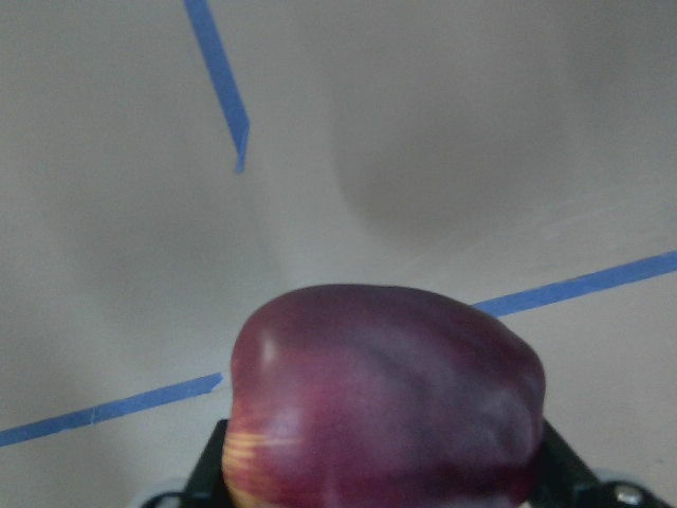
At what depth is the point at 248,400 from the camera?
113mm

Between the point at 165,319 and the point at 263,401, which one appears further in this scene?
the point at 165,319

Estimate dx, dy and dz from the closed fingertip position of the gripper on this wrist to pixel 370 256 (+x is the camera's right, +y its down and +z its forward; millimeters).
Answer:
(3, -56, 74)

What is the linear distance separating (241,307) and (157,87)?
0.110 metres

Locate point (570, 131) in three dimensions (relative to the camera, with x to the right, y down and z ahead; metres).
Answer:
(0.098, -0.052, 0.209)

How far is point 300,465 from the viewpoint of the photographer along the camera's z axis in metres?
0.104

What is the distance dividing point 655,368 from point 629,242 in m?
0.068

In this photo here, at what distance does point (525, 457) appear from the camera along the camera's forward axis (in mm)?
107

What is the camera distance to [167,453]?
28.1 centimetres

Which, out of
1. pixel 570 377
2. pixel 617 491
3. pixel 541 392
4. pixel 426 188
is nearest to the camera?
pixel 617 491

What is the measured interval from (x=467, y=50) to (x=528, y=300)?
0.116 meters

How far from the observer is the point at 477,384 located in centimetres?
10.9

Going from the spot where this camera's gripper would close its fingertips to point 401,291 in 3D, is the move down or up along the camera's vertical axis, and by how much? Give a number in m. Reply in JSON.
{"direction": "up", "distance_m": 0.046}

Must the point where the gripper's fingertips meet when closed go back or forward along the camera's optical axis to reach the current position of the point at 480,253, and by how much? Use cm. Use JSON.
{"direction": "forward", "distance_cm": 6.8}

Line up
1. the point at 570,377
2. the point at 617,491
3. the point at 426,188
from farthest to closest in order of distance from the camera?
the point at 570,377
the point at 426,188
the point at 617,491

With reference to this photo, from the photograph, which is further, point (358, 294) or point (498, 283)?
point (498, 283)

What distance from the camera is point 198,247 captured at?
0.787 feet

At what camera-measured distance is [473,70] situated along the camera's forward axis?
204 mm

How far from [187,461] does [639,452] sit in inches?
9.64

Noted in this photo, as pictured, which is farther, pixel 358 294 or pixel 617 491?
pixel 358 294

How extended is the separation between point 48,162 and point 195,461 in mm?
178

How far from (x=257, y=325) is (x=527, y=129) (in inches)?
5.66

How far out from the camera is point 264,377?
0.114 meters

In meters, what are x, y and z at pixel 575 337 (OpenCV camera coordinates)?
(0.114, 0.040, 0.237)

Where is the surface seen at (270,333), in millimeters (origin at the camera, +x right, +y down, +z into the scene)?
(-17, 20, 122)

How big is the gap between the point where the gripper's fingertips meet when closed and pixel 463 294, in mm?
97

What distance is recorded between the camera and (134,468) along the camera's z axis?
11.26 inches
